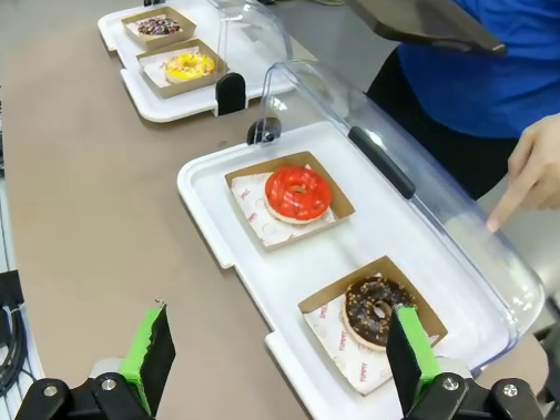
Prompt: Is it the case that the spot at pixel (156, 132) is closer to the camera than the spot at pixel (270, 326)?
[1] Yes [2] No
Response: [2] No

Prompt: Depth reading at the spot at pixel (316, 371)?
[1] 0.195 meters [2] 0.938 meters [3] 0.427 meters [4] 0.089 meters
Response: [3] 0.427 meters

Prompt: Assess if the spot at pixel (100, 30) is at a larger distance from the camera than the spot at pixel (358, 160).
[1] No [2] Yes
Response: [2] Yes

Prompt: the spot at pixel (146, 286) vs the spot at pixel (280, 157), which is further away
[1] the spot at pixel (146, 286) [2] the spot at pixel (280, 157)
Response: [2] the spot at pixel (280, 157)

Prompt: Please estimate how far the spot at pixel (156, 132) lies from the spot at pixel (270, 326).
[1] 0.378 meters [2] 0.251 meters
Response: [1] 0.378 meters

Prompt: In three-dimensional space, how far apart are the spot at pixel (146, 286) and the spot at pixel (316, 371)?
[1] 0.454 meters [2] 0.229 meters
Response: [2] 0.229 meters

